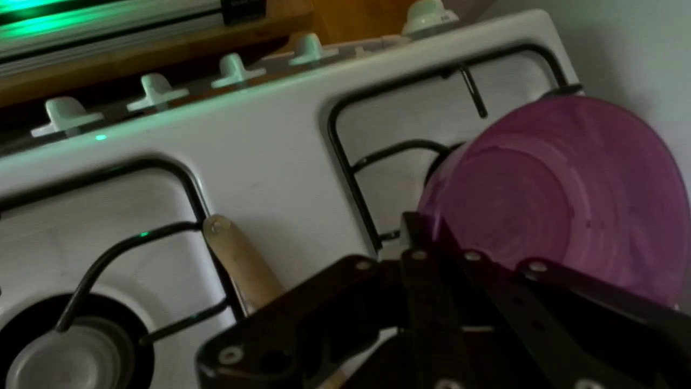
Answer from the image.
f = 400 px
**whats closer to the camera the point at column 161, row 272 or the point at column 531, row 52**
The point at column 161, row 272, I think.

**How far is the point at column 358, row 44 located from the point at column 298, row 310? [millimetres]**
approx 349 mm

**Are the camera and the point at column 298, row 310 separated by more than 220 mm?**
nope

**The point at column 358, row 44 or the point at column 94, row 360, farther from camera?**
The point at column 358, row 44 is more distant.

